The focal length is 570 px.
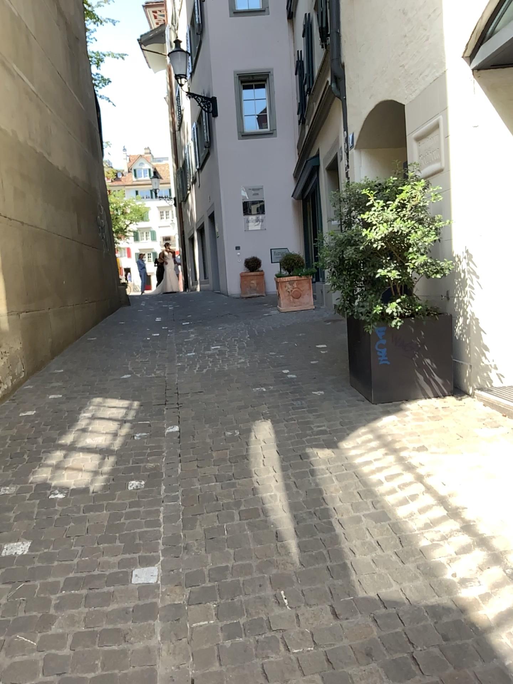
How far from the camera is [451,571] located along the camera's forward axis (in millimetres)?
2182

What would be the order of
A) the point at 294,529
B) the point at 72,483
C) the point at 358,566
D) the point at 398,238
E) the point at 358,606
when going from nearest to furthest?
the point at 358,606
the point at 358,566
the point at 294,529
the point at 72,483
the point at 398,238

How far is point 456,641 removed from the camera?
1.85 metres

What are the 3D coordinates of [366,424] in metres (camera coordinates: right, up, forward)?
(0.71, -0.55, 3.74)

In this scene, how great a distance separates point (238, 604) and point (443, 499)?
111cm

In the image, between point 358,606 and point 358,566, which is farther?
point 358,566

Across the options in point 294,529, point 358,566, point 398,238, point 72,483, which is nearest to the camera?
point 358,566

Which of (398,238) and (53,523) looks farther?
(398,238)

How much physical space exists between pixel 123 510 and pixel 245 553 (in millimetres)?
746

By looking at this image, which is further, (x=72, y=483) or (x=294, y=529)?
(x=72, y=483)

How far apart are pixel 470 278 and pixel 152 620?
310 cm

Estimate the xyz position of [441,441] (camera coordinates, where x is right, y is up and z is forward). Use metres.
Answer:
(1.07, -0.59, 3.34)

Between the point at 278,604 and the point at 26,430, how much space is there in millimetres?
2585

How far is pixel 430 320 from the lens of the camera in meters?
4.11

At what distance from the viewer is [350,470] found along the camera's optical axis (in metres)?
3.09

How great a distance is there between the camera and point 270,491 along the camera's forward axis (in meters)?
2.95

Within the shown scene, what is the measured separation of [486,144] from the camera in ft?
12.9

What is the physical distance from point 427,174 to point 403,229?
3.52 ft

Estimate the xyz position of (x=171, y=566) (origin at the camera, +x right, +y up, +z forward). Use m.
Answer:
(-0.36, -0.94, 2.39)

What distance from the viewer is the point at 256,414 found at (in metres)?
4.18

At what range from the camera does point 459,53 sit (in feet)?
13.0

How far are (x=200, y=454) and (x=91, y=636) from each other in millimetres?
1570

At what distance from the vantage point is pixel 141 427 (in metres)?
4.04
